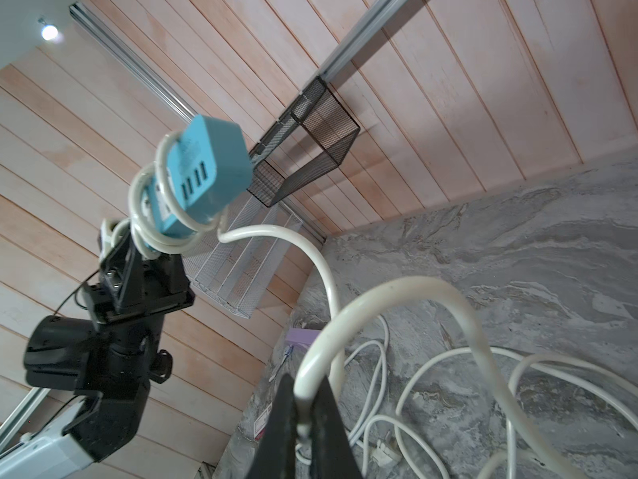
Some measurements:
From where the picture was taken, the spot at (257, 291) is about 74.9 cm away.
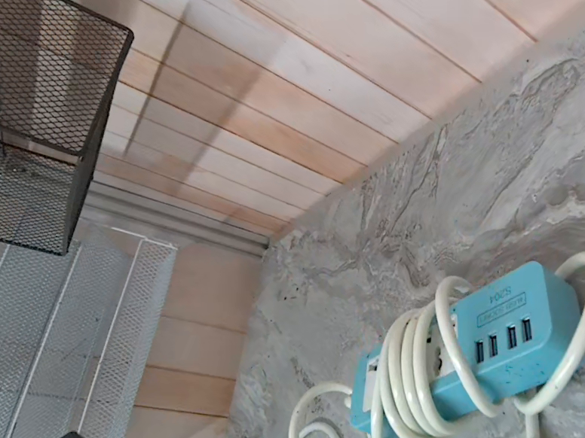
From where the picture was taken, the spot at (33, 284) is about 73.6 cm away.
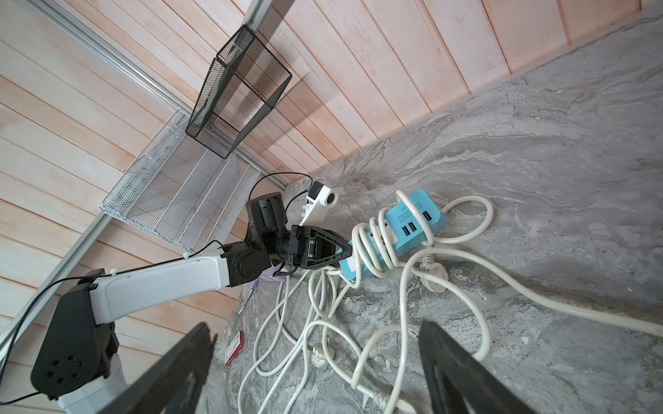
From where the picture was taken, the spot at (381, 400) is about 28.5 cm away.
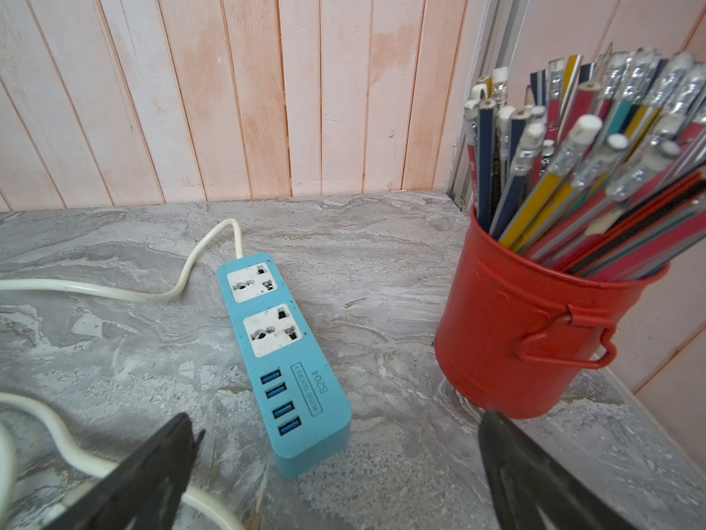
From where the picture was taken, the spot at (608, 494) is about 18.1 cm away.
